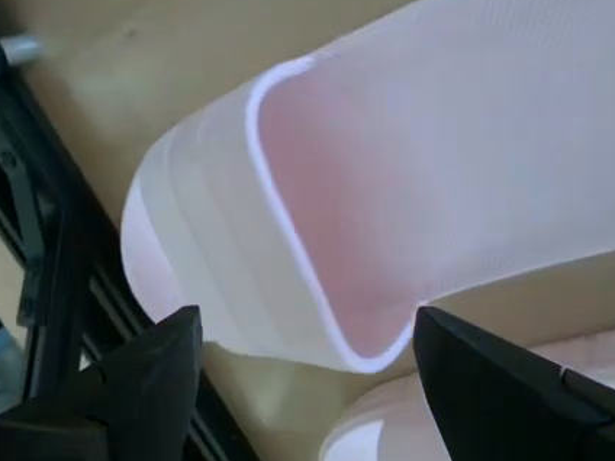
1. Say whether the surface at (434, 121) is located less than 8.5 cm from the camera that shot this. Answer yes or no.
no
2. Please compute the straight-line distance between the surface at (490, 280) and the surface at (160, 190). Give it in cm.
It comes to 12.6 cm.
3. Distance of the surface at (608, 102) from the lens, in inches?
The surface at (608, 102) sits about 5.7 in away.
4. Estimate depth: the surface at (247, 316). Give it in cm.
Estimated at 15.0 cm.
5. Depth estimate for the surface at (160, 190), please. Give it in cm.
I'd say 15.3 cm.
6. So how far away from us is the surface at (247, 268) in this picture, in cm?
It's roughly 14.1 cm from the lens.
